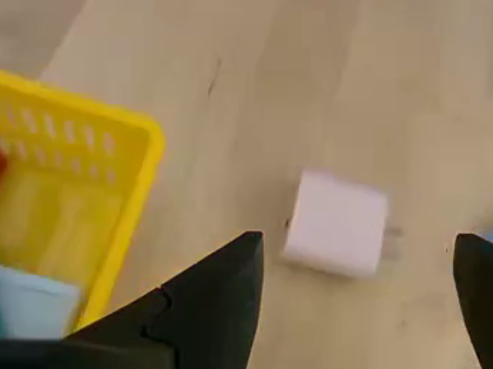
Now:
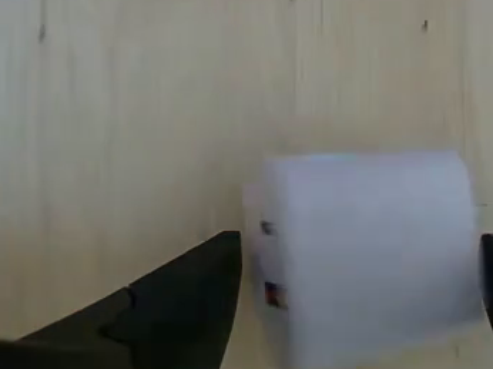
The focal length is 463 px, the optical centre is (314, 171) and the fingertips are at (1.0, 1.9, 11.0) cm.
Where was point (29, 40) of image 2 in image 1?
[202, 93]
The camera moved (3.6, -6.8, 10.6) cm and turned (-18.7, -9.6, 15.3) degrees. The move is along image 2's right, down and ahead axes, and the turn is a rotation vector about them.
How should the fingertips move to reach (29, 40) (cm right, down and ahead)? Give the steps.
Match in image 1: (202, 93)
Lens distortion: small
Without the rotation = (202, 93) rotated by (18.7, 9.6, -15.3) degrees = (235, -45)
Disparity in x = 235 - 29 = 206 px
Pixels from centre = 235 - 314 = -79 px
Depth = (focal length × move right - pixels from centre × move ahead) / disparity = (463 × 3.6 - (-79) × 10.6) / 206 = (1666.8 - (-837.4)) / 206 = 2504.2 / 206 = 12.2 cm
Right of the camera = (x - centre x) × depth / focal length = (29 - 314) × 12.2 / 463 = -7.5 cm
Down from the camera = (y - centre y) × depth / focal length = (40 - 171) × 12.2 / 463 = -3.5 cm
Offset = (right, down, depth) - fingertips = (-7.5, -3.5, 12.2) - (1.0, 1.9, 11.0) = (-8.5, -5.4, 1.2) cm
Between the fingers? no
